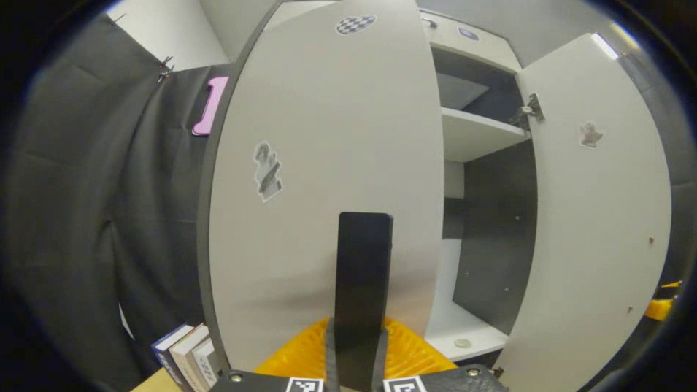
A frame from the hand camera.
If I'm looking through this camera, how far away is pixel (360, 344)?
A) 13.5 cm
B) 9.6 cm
B
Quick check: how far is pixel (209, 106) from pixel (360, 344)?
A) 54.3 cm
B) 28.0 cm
A
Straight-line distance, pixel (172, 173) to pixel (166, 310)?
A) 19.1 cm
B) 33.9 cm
B
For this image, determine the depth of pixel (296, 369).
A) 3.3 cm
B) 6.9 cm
B
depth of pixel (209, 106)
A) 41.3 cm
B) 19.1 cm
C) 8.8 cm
A
